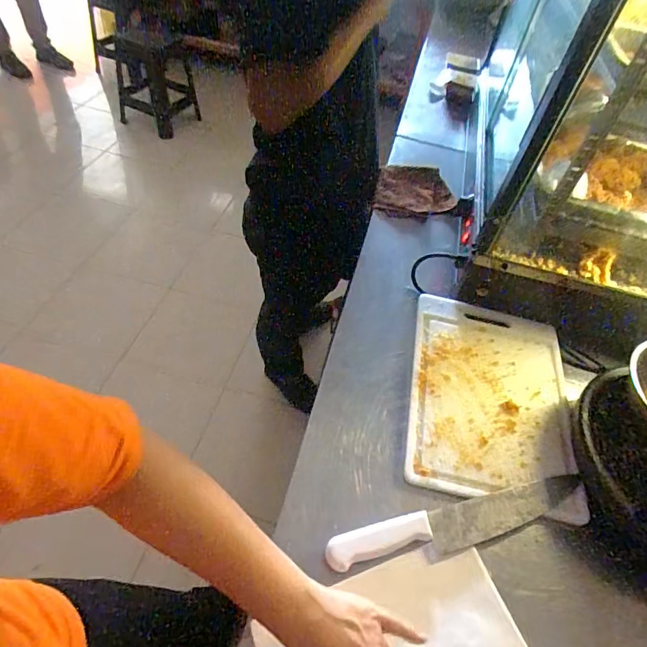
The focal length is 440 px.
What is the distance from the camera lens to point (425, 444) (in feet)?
1.969

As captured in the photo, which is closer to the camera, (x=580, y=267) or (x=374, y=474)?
(x=374, y=474)

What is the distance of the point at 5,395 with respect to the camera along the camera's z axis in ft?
0.833

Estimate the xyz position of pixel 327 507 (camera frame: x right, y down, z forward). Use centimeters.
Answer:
(0.5, 23.4, 55.5)

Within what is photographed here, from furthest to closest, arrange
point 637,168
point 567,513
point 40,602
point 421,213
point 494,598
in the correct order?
point 421,213, point 637,168, point 567,513, point 494,598, point 40,602

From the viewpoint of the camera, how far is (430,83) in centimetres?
131.4

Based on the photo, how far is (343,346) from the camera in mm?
710

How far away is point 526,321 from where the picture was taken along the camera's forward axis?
0.760 metres

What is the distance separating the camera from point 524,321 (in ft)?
2.494

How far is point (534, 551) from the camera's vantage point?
54.4 cm

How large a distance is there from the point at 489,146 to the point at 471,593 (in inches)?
31.56

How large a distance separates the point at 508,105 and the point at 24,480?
4.604ft

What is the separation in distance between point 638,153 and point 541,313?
33.0cm

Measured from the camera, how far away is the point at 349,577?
48.6 centimetres

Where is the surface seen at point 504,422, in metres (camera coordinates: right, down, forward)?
(0.262, 0.144, 0.634)

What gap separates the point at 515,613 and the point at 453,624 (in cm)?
8.1

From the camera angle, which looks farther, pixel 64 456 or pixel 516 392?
pixel 516 392

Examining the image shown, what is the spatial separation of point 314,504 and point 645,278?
601 mm

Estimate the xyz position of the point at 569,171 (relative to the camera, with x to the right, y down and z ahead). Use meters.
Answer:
(0.333, -0.205, 0.591)

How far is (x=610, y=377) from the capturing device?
2.075ft

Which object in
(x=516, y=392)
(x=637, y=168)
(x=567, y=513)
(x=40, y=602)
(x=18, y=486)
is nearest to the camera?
(x=18, y=486)

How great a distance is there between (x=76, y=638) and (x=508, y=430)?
577 mm

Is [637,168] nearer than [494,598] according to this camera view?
No
